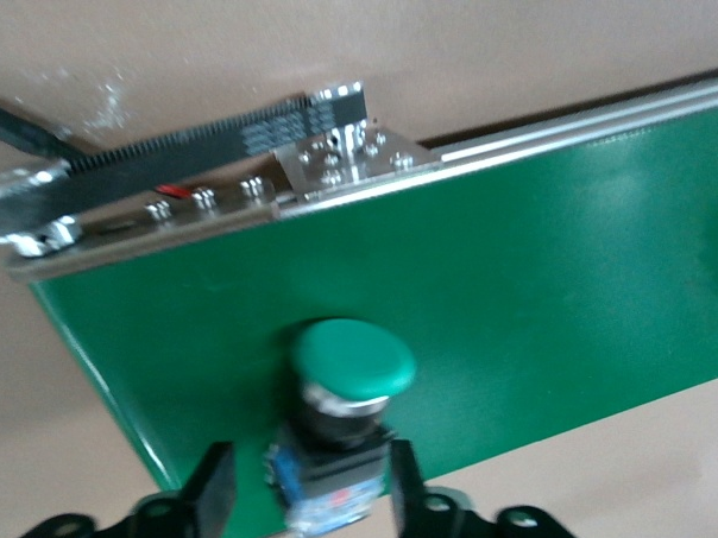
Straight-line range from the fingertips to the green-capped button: 1.7 inches.
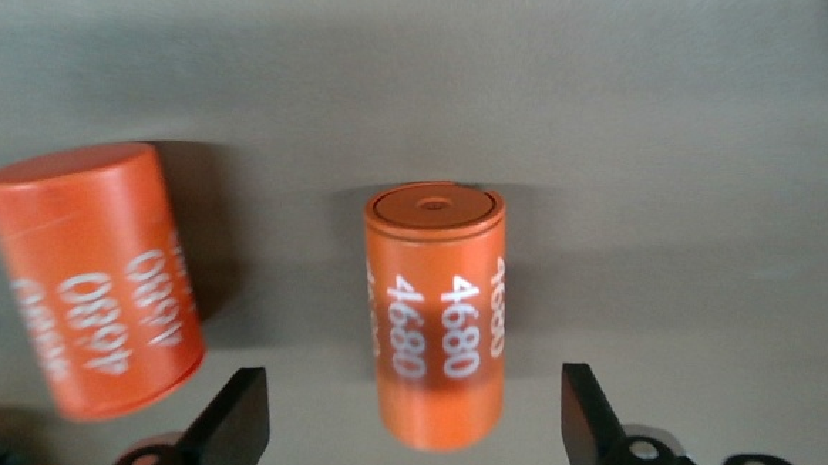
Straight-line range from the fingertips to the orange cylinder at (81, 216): 4.4 inches.
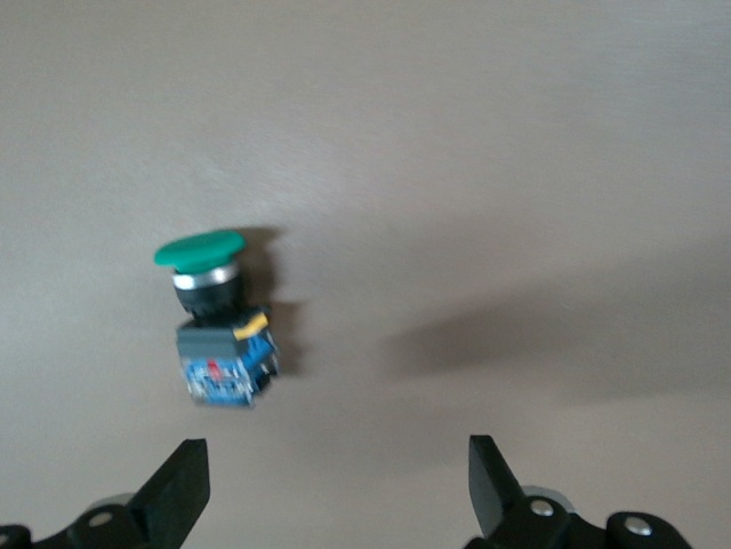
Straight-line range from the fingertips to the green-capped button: 3.9 inches.
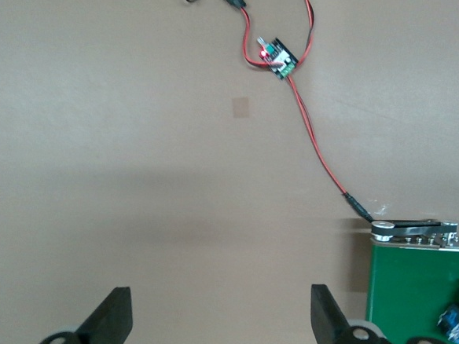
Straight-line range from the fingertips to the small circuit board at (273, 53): 14.2 inches.
